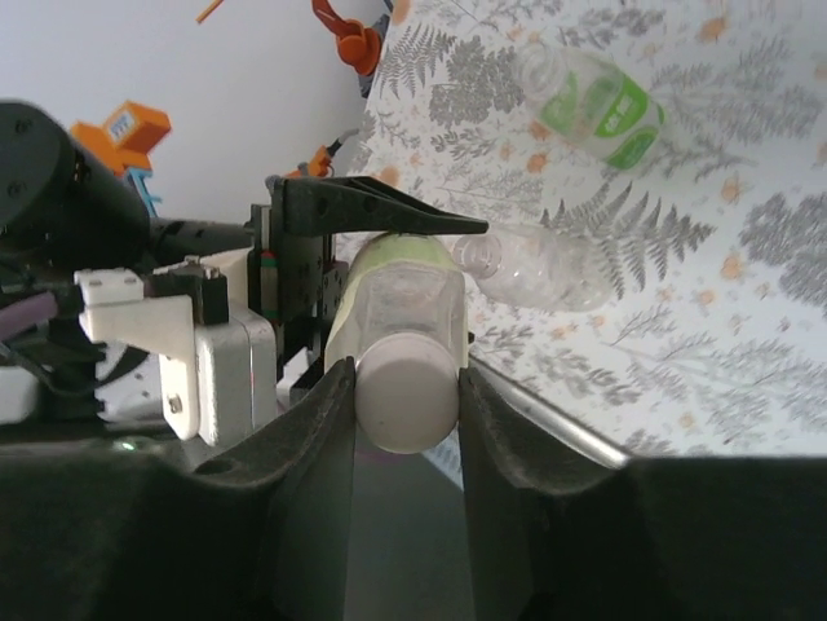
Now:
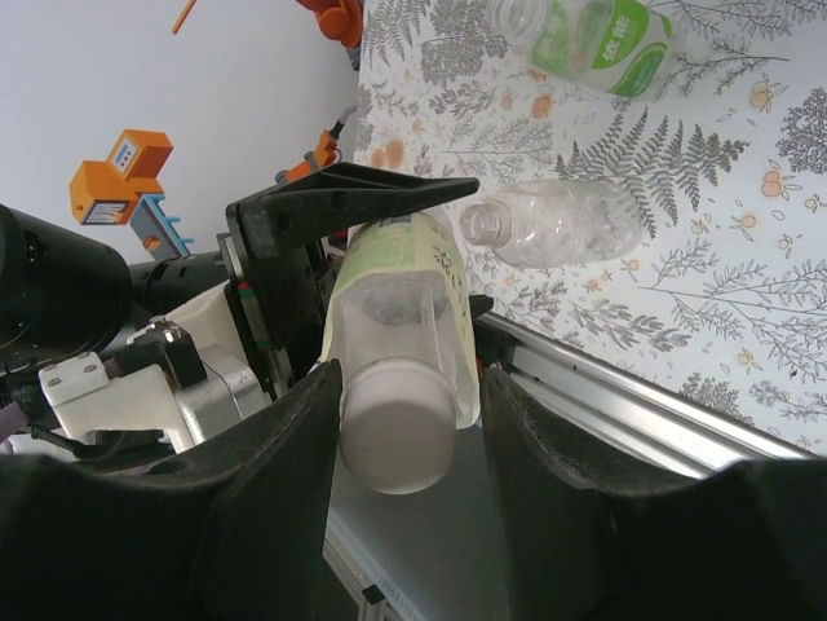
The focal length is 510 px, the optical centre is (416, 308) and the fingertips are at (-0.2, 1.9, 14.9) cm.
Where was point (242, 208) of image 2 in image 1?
[290, 184]
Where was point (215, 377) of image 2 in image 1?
[236, 323]
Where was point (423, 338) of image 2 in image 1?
[437, 321]
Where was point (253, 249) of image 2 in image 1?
[290, 222]
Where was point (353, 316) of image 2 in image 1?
[379, 292]
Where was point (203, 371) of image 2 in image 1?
[227, 315]
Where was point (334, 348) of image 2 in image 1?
[350, 323]
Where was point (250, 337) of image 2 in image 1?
[258, 305]
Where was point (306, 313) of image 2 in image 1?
[309, 301]
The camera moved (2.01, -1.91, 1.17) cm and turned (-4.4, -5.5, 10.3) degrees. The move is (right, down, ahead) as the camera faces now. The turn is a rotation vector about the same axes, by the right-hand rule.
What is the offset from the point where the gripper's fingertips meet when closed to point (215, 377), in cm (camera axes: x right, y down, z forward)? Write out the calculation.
In image 1: (236, 323)
Lens distortion: small
Without the rotation = (236, 323) rotated by (4.4, 5.5, -10.3) degrees = (291, 311)
Disparity in x = 291 - 215 = 76 px
Pixels from centre = 291 - 416 = -125 px
Depth = (focal length * move right - pixels from centre * move ahead) / disparity = (510 * 2.01 - (-125) * 1.17) / 76 = (1025.1 - (-146.25)) / 76 = 1171.35 / 76 = 15.4 cm
Right of the camera = (x - centre x) * depth / focal length = (215 - 416) * 15.4 / 510 = -6.1 cm
Down from the camera = (y - centre y) * depth / focal length = (377 - 308) * 15.4 / 510 = 2.1 cm
Offset = (right, down, depth) - fingertips = (-6.1, 2.1, 15.4) - (-0.2, 1.9, 14.9) = (-5.9, 0.2, 0.5) cm
Is that point where the fingertips would close? no
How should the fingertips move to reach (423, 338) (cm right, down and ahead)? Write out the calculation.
In image 1: (437, 321)
Lens distortion: small
Without the rotation = (437, 321) rotated by (4.4, 5.5, -10.3) degrees = (485, 273)
Disparity in y = 273 - 338 = -65 px
Pixels from centre = 273 - 308 = -35 px
Depth = (focal length * move down - pixels from centre * move ahead) / disparity = (510 * (-1.91) - (-35) * 1.17) / (-65) = (-974.1 - (-40.95)) / (-65) = -933.15 / (-65) = 14.4 cm
Right of the camera = (x - centre x) * depth / focal length = (423 - 416) * 14.4 / 510 = 0.2 cm
Down from the camera = (y - centre y) * depth / focal length = (338 - 308) * 14.4 / 510 = 0.8 cm
Offset = (right, down, depth) - fingertips = (0.2, 0.8, 14.4) - (-0.2, 1.9, 14.9) = (0.4, -1.1, -0.5) cm
Is that point where the fingertips would close? maybe
